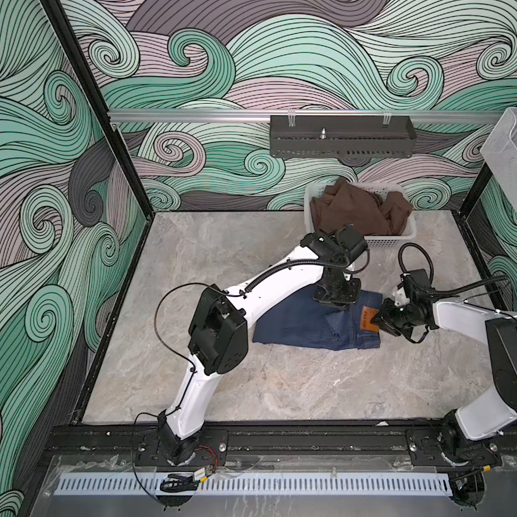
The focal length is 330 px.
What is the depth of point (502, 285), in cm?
107.6
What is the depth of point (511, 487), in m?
0.706
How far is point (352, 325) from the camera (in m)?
0.930
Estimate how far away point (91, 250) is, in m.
0.940
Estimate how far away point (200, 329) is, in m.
0.547
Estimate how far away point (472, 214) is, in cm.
127.4
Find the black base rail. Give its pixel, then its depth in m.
(231, 445), 0.755 m
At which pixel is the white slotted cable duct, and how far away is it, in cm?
(408, 484), 71.1 cm
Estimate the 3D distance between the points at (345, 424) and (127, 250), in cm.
87.5
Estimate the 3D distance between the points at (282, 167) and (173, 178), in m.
0.391
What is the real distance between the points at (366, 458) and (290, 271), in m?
0.491
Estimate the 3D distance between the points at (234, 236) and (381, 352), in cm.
61.3
